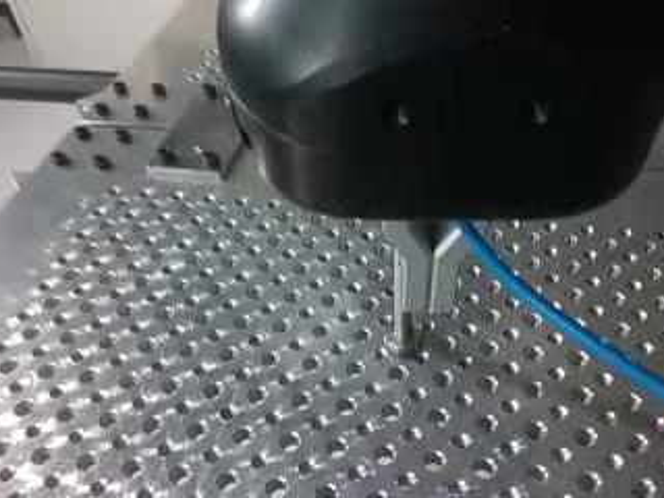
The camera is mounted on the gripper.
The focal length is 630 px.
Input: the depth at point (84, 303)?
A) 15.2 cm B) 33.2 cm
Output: B
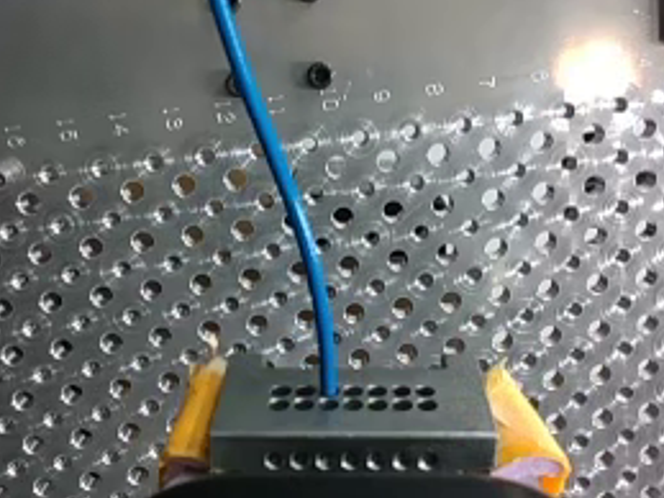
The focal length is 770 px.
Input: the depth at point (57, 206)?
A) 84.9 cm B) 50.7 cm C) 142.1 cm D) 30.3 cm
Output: D
